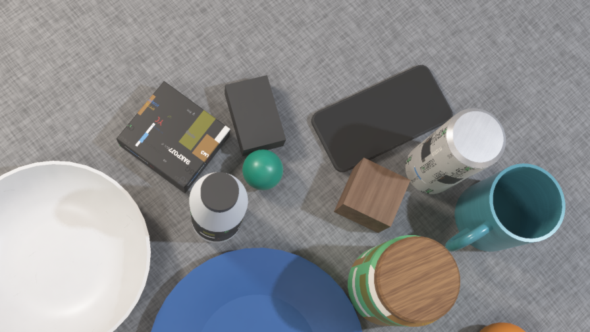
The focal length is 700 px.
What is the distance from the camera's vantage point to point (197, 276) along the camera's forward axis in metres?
0.65

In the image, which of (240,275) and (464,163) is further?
(240,275)

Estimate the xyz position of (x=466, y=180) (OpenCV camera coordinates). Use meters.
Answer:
(0.178, 0.015, 0.725)

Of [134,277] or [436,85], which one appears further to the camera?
[436,85]

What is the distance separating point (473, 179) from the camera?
72.6 cm

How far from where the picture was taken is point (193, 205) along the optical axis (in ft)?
1.88

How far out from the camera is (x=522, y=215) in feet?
2.35

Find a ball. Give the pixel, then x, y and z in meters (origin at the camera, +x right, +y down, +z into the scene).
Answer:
(263, 170), at (-0.030, 0.004, 0.660)

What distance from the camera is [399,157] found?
2.367 feet

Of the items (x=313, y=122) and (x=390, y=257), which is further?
(x=313, y=122)

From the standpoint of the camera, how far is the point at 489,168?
0.73m

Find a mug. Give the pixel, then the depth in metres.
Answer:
[515,206], 0.721 metres

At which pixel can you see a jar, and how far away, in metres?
[404,282], 0.577 metres

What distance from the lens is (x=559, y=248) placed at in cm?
72.2

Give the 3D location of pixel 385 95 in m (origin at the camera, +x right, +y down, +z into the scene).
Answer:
(0.094, -0.073, 0.725)

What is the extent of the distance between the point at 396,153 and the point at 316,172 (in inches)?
3.43

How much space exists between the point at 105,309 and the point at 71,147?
16.2 cm

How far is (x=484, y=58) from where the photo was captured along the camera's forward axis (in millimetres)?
758

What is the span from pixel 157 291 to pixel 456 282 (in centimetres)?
27.9

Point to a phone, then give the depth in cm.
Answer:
(381, 118), 71.9 cm

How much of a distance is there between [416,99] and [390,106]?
30 mm
